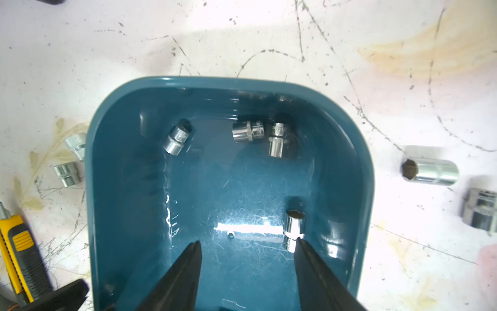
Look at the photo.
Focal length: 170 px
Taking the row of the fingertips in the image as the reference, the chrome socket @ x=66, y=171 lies above it.
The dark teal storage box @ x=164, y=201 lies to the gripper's left.
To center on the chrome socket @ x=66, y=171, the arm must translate left.
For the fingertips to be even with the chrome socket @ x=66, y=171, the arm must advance 9.1 centimetres.
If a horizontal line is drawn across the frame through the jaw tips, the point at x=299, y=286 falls below it.
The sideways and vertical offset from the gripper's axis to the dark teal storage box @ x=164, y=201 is 8.1 centimetres to the left and 2.9 centimetres down.
